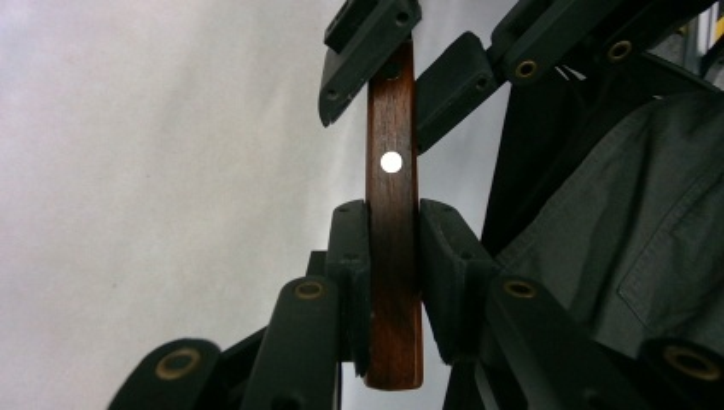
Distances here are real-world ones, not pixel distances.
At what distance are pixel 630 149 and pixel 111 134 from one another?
0.294m

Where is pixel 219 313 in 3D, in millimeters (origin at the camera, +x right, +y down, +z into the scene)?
(-58, 44, 149)

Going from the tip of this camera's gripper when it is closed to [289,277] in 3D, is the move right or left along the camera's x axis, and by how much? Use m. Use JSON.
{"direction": "left", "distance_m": 0.040}

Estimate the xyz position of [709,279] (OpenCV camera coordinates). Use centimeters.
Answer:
(20.1, 4.3, 21.3)

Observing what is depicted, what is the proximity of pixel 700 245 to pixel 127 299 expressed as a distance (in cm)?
30.1

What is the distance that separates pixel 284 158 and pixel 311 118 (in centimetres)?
2.1

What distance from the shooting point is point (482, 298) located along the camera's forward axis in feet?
0.230

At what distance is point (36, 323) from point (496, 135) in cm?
20.5

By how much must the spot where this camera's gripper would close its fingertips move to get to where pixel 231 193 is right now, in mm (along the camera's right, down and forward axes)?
(-64, -12, 40)

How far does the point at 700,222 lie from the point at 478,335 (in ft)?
0.765

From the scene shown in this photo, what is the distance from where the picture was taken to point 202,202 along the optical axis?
0.152m

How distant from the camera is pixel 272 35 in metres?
0.162

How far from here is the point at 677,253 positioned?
0.720 feet

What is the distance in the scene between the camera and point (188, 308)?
5.81 inches

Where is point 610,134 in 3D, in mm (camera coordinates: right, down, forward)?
(166, -48, 245)

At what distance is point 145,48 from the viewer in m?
0.153

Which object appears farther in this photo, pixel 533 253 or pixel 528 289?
pixel 533 253

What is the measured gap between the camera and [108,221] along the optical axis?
145 millimetres

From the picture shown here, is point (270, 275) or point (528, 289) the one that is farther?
point (270, 275)

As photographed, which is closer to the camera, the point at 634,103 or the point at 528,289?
the point at 528,289

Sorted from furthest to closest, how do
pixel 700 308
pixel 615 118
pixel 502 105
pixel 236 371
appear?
pixel 615 118 → pixel 700 308 → pixel 502 105 → pixel 236 371

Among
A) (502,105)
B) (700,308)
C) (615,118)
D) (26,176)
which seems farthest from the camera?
(615,118)

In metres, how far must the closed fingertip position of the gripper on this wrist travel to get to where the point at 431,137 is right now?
0.032

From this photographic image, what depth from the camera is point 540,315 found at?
2.29 inches

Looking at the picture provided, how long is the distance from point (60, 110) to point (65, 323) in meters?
0.083

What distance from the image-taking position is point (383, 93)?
0.292 ft

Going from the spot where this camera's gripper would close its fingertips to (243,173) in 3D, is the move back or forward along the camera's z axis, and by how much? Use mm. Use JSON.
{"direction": "forward", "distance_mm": 42}
